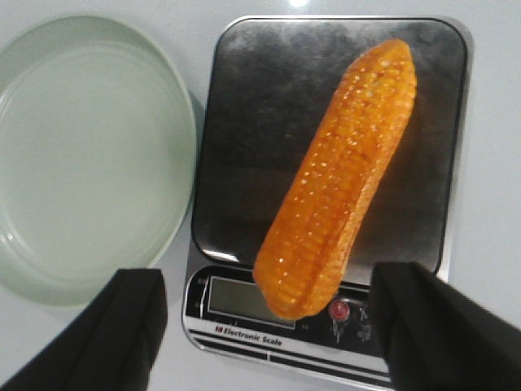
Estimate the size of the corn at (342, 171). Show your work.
Physical span: about 13.8 cm
Opposite edges: (278, 315), (401, 40)
Apparent span = sqrt((401 - 278)^2 + (315 - 40)^2) = 301 px
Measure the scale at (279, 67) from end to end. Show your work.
Physical span: about 19.7 cm
Opposite edges: (306, 372), (343, 18)
Apparent span = sqrt((343 - 306)^2 + (372 - 18)^2) = 356 px
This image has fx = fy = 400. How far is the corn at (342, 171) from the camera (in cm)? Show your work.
Distance = focal length * physical span / apparent span = 400 * 13.8 / 301 = 18.3 cm
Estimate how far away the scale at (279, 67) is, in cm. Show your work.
Distance = focal length * physical span / apparent span = 400 * 19.7 / 356 = 22.1 cm
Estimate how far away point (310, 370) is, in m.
0.227
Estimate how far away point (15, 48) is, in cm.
29.2
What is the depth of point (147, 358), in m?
0.093
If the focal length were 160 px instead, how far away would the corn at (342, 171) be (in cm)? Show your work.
Distance = focal length * physical span / apparent span = 160 * 13.8 / 301 = 7.3 cm
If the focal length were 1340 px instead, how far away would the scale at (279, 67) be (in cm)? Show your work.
Distance = focal length * physical span / apparent span = 1340 * 19.7 / 356 = 74.2 cm
